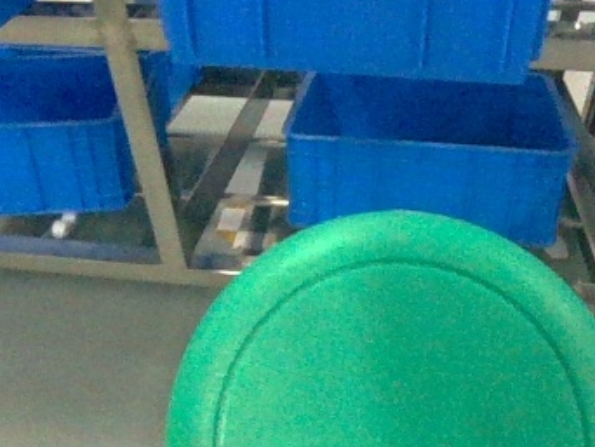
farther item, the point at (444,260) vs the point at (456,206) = The point at (456,206).
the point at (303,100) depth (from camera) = 113.2 centimetres.
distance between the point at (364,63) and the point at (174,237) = 50.7 centimetres.
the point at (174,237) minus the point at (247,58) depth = 39.9 centimetres.
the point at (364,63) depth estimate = 60.3 centimetres.
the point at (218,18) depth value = 60.3 centimetres.
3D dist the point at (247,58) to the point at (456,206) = 53.4 centimetres.
